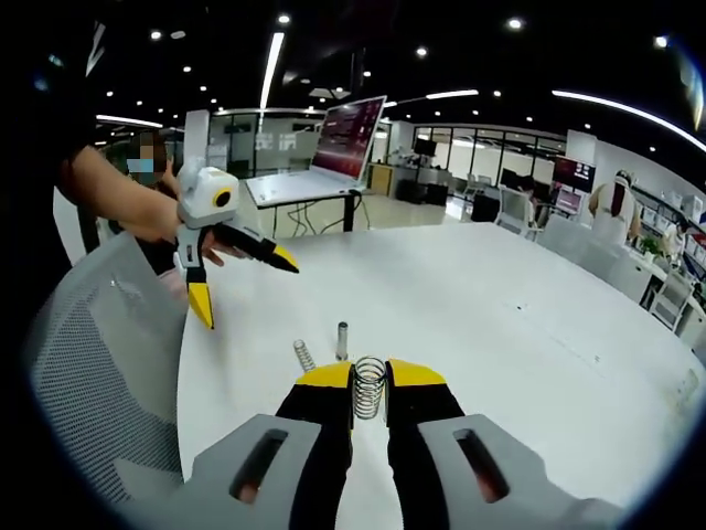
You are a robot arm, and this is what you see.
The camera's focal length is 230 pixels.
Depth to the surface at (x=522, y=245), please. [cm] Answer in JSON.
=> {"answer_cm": 82.6}
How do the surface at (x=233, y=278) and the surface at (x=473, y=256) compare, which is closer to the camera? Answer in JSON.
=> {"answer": "surface at (x=233, y=278)"}
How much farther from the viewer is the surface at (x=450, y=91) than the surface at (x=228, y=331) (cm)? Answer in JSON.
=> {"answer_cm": 338.7}
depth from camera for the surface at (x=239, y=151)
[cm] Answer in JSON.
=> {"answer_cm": 473.4}
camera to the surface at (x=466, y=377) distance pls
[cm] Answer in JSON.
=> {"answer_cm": 26.2}
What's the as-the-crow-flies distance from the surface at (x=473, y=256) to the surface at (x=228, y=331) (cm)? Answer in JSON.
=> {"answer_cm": 64.8}
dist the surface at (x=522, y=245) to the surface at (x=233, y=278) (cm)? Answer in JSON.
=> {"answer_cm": 102.8}
